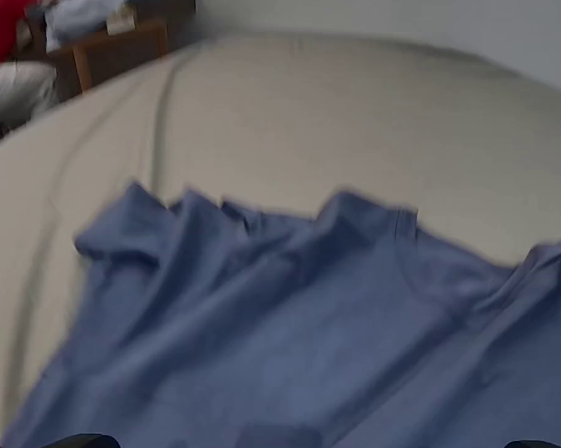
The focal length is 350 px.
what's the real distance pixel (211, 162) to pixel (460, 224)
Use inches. 11.1 in
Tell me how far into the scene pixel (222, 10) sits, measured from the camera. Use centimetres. 134.8 cm
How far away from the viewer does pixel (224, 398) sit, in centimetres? 18.1 cm
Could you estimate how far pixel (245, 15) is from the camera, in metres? 1.327 m
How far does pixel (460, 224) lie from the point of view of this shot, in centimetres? 31.1 cm
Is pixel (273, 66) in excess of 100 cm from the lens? Nope
